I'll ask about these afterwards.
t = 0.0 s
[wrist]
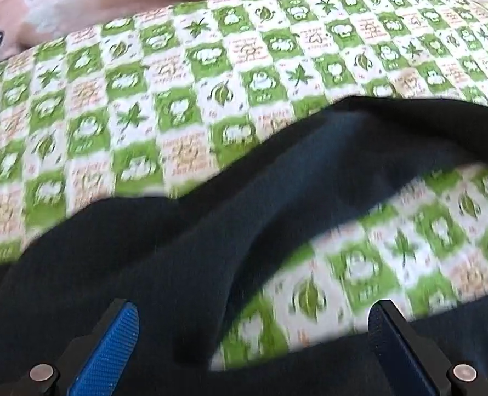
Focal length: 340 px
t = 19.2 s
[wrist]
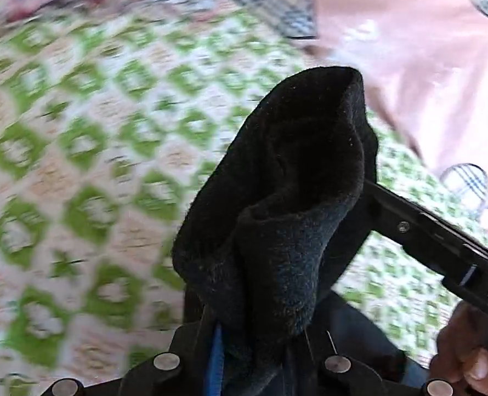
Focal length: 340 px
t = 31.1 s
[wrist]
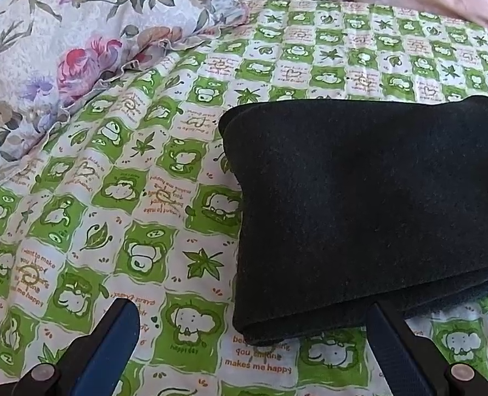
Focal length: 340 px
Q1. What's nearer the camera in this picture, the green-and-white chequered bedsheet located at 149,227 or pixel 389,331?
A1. pixel 389,331

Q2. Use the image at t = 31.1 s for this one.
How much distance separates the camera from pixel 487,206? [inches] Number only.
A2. 6.0

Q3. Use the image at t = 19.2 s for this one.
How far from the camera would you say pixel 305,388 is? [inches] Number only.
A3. 2.8

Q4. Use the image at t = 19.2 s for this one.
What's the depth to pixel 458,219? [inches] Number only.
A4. 23.3

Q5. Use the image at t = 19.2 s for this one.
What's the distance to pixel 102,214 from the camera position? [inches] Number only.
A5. 9.4

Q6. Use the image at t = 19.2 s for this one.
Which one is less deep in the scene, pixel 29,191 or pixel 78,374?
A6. pixel 78,374

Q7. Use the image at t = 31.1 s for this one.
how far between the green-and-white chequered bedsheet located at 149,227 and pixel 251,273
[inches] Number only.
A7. 4.2

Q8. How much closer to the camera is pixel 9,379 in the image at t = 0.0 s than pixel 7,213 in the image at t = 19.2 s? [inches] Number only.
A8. 2.6

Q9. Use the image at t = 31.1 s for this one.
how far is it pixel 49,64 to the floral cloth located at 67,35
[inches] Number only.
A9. 1.8

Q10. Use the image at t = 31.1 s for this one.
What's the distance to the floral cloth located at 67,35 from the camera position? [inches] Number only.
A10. 12.1

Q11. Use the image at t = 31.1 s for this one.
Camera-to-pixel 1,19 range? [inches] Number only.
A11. 9.6

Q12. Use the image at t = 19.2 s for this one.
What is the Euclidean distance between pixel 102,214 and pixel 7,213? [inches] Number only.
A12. 2.9

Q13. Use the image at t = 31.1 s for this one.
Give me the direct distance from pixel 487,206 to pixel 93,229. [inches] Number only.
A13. 10.0

